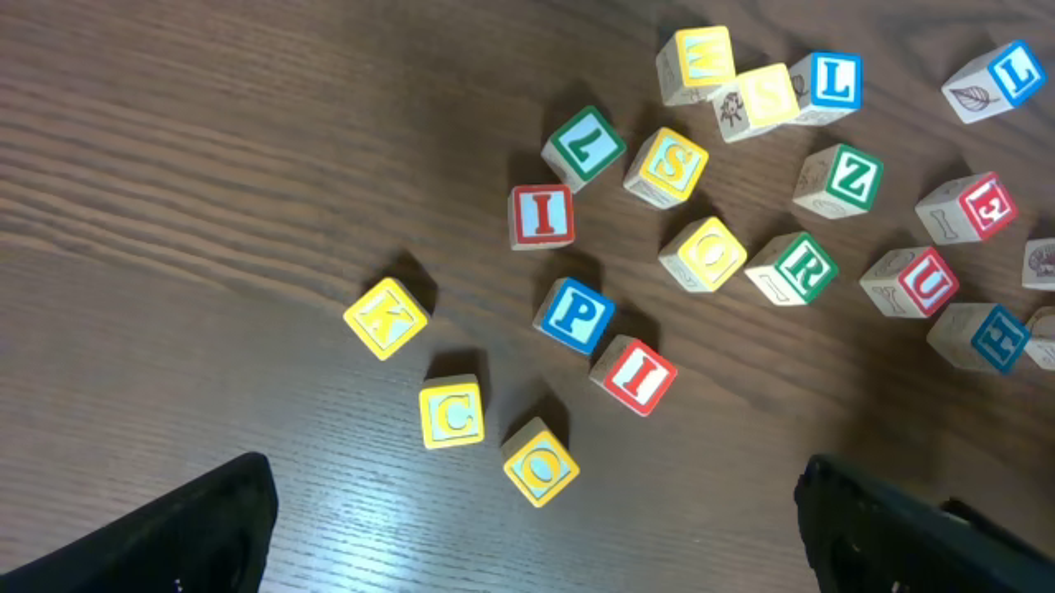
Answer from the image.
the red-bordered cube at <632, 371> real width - 3.7 centimeters
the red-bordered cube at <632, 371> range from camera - 27.5 centimeters
